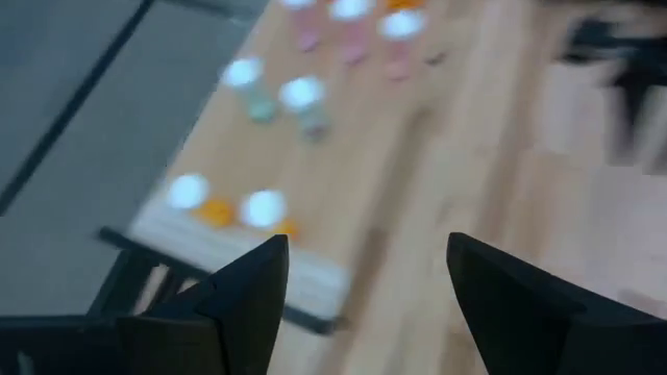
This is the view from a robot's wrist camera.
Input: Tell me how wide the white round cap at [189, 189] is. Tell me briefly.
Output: I'd estimate 28 mm.
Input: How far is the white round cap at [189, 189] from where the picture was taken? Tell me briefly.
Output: It's roughly 239 mm from the lens.
